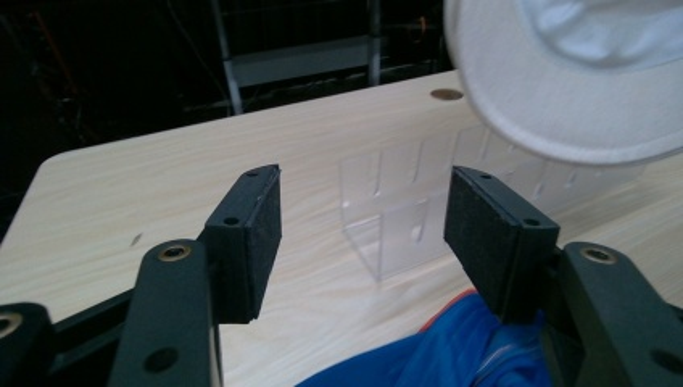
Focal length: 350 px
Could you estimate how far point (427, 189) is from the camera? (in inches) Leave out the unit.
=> 12.6
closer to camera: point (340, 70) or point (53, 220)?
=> point (53, 220)
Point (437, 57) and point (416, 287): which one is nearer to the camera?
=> point (416, 287)
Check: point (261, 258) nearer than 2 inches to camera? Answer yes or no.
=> No.
